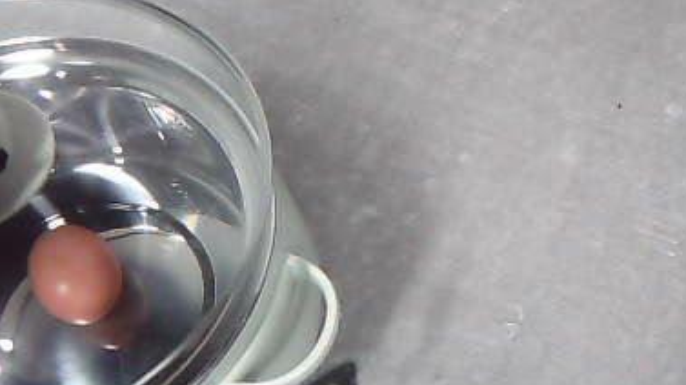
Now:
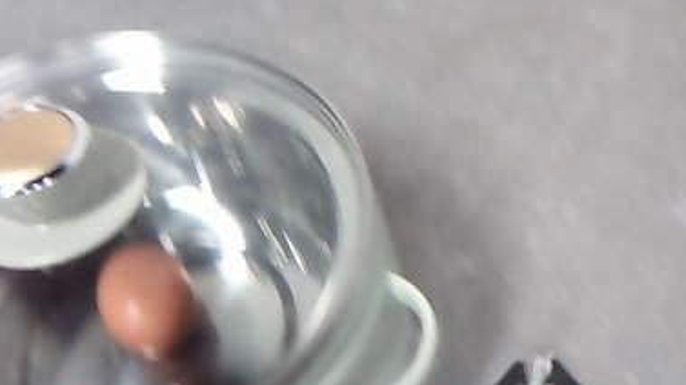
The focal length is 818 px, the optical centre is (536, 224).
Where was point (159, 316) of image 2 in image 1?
[86, 291]
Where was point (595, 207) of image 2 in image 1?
[488, 152]
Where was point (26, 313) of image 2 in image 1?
out of view
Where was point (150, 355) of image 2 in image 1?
[82, 323]
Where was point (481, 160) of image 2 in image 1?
[380, 108]
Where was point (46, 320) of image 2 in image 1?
out of view
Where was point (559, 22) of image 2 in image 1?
out of view
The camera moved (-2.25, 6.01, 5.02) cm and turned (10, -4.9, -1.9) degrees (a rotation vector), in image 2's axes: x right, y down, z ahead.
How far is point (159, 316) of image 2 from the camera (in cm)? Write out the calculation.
Match in image 1: (86, 291)
Lens distortion: small
Without the rotation = (86, 291) rotated by (-10, 4.9, 1.9) degrees = (158, 418)
Parallax in y = 418 - 316 = 102 px
Pixels from centre = 418 - 224 = 194 px
Depth = (focal length * move down - pixels from centre * move ahead) / parallax = (818 * 6.01 - 194 * 5.02) / 102 = (4916.18 - 973.88) / 102 = 3942.3 / 102 = 38.6 cm
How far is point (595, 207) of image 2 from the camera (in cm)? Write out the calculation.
Match in image 1: (488, 152)
Lens distortion: small
Without the rotation = (488, 152) rotated by (-10, 4.9, 1.9) degrees = (558, 295)
Parallax in y = 295 - 207 = 88 px
Pixels from centre = 295 - 224 = 71 px
Depth = (focal length * move down - pixels from centre * move ahead) / parallax = (818 * 6.01 - 71 * 5.02) / 88 = (4916.18 - 356.42) / 88 = 4559.76 / 88 = 51.8 cm
